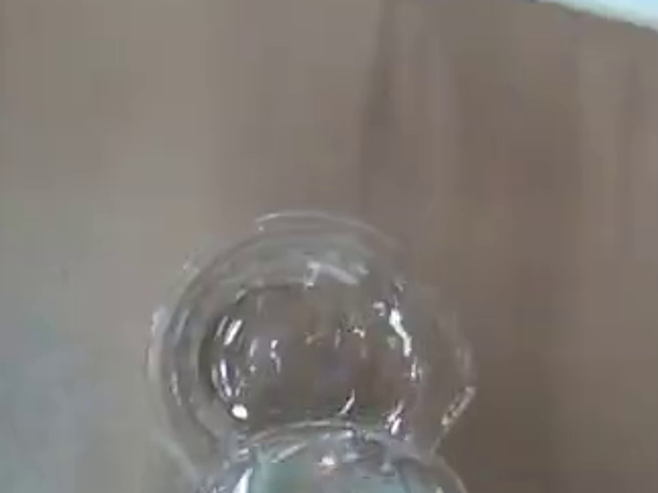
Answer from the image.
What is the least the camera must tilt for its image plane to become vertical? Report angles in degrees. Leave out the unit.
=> 81
